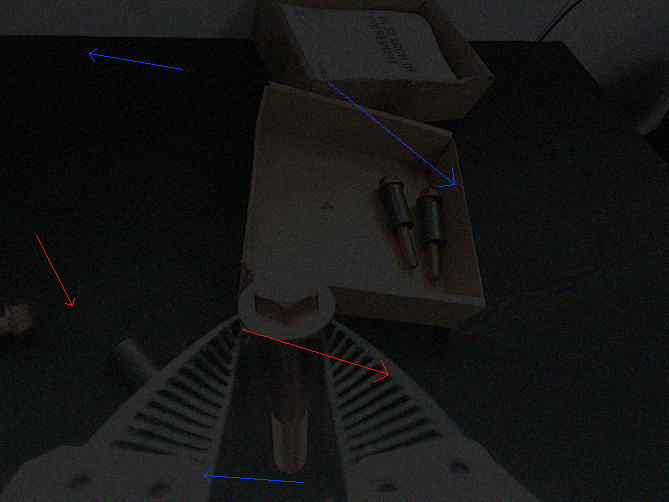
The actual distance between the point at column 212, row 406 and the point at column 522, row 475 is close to 285 mm.
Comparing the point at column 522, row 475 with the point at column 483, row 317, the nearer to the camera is the point at column 522, row 475.
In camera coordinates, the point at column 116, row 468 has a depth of 71 mm.
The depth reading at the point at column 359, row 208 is 374 mm.
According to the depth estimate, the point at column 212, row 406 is 90 mm from the camera.
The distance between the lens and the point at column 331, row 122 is 377 mm.
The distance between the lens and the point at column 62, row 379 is 239 mm.
